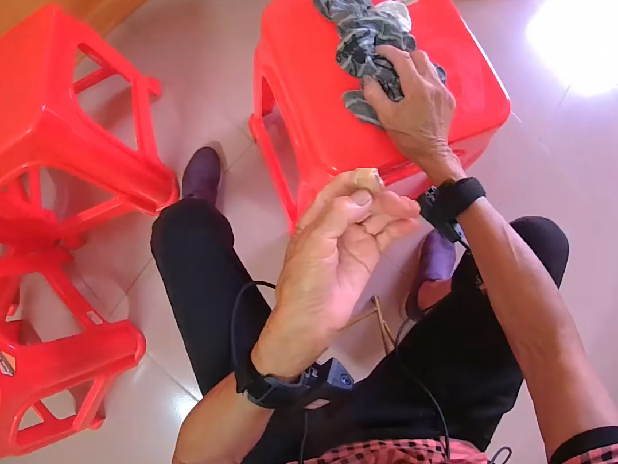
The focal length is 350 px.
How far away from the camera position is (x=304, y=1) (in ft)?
1.305

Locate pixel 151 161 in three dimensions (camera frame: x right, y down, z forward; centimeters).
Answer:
(-34.7, -14.6, 70.8)

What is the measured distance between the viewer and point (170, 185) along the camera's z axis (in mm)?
770

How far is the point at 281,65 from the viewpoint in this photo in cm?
40.2

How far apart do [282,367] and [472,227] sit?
8.82 inches

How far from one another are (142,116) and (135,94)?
6.1 cm

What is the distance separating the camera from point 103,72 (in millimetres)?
635

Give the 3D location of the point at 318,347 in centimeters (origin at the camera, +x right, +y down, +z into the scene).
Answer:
(0.5, 8.8, 25.9)

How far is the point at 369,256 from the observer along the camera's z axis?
277 millimetres

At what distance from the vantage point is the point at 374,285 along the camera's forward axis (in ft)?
2.716

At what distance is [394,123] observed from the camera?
347 millimetres

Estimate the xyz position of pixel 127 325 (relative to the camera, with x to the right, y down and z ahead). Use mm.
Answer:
(-431, 221, 734)

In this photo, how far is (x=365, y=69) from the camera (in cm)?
34.4

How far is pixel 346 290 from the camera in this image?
262 mm
